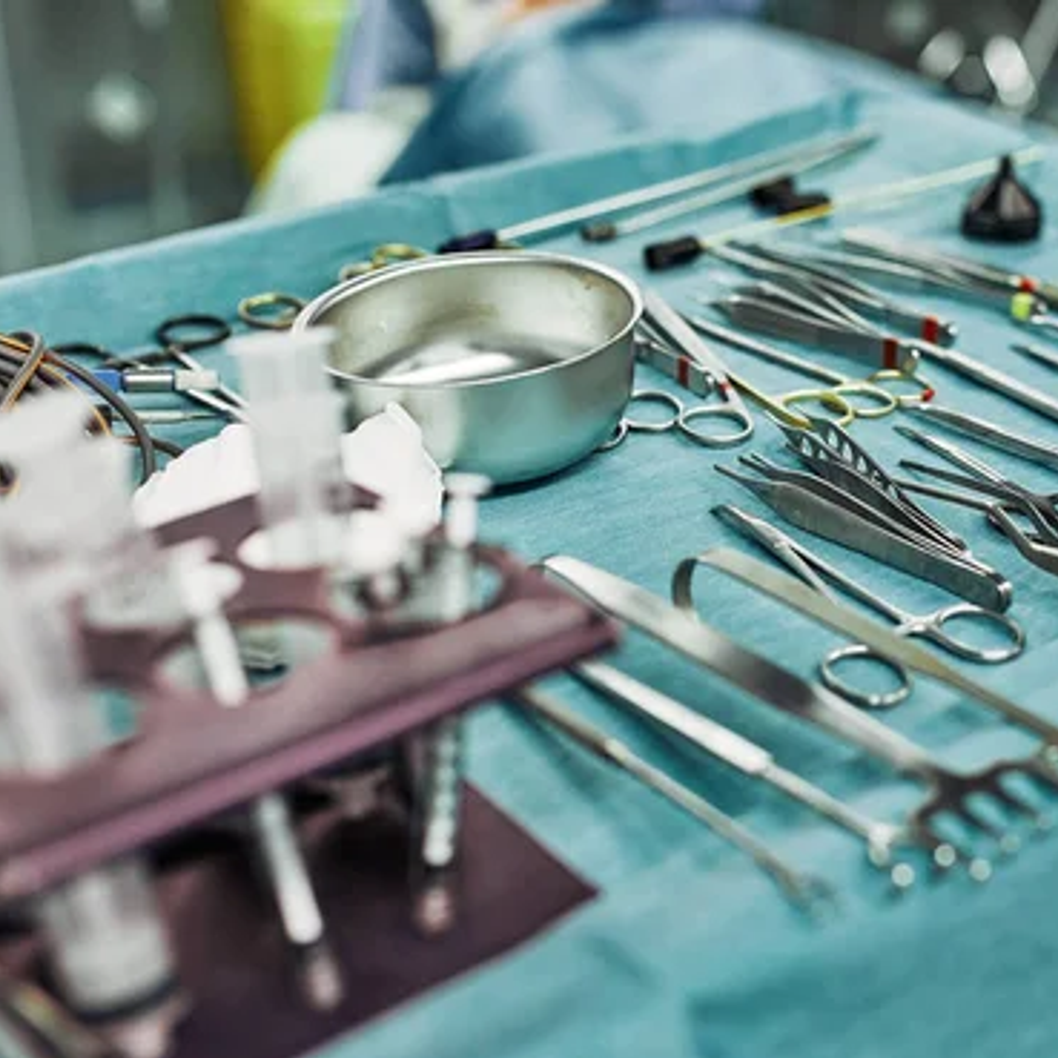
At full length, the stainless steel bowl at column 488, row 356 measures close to 0.130 m.
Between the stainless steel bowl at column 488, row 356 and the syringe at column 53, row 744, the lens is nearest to the syringe.
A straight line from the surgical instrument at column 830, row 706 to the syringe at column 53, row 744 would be 0.242 m long.
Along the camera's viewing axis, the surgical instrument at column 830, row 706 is 0.713 m out.
